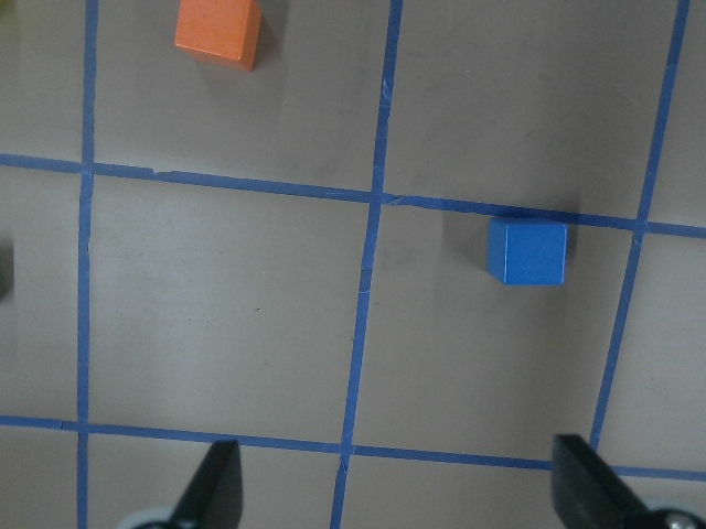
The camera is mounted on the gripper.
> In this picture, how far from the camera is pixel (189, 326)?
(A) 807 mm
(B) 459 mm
B
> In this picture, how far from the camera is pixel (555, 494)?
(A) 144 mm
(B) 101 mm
A
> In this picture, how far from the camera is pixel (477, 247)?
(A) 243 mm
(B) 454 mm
B
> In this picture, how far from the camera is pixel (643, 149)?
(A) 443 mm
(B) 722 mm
A
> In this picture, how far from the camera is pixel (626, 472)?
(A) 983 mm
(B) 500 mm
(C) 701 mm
B
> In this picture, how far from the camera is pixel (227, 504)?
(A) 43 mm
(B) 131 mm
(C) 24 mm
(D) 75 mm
B
